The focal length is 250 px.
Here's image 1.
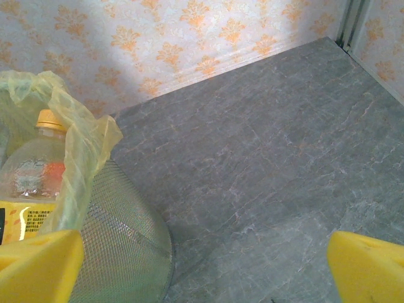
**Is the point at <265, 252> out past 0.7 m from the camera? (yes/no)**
No

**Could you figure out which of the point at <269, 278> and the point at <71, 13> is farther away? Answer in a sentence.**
It's the point at <71, 13>.

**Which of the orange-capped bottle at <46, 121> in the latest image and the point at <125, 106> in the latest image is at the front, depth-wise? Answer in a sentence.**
The orange-capped bottle at <46, 121> in the latest image is nearer the lens.

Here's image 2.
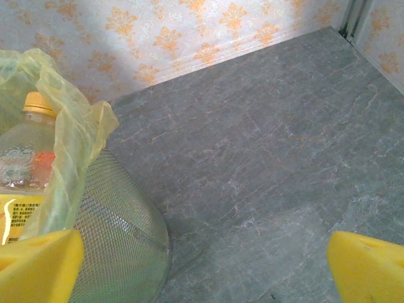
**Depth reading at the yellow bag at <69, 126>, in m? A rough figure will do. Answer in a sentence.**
Its depth is about 0.15 m.

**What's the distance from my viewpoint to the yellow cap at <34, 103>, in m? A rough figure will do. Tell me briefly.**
0.20 m or so.

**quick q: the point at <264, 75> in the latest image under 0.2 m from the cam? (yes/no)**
No

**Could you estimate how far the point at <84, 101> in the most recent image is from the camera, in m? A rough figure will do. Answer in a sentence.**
I'd say 0.18 m.

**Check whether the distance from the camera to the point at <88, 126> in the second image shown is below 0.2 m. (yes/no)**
Yes

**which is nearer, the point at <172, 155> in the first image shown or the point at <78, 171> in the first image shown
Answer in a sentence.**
The point at <78, 171> in the first image shown is closer to the camera.

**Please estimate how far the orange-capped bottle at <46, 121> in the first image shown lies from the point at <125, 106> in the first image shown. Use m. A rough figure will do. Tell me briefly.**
Approximately 0.39 m.

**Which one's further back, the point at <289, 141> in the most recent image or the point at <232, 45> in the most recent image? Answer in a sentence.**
The point at <232, 45> in the most recent image is the more distant one.

